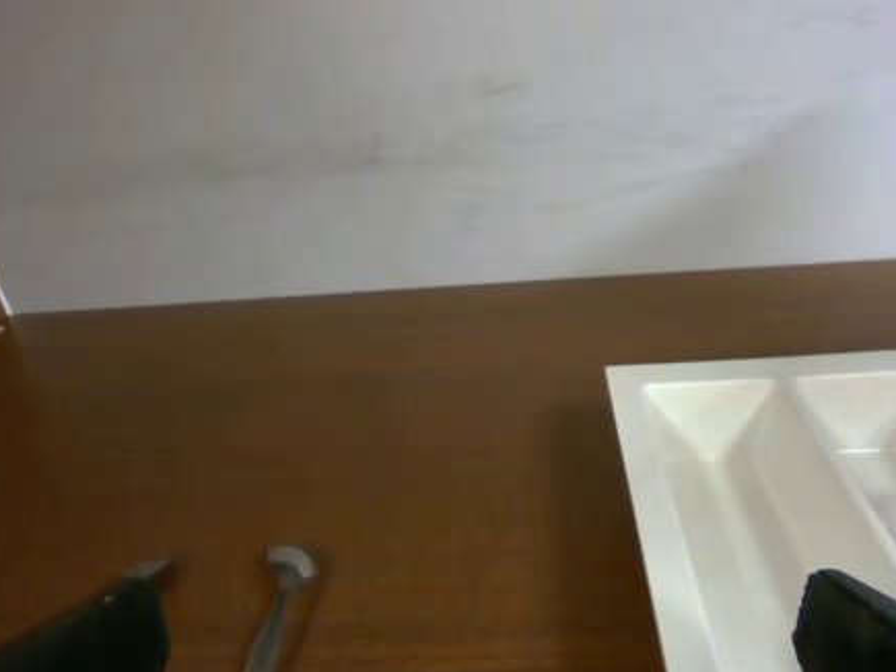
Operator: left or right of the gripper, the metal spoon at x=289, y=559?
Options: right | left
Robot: left
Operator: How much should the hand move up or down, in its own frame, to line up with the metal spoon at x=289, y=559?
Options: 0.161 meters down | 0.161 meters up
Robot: 0.161 meters down
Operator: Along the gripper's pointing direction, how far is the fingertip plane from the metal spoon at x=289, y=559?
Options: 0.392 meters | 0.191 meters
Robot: 0.191 meters
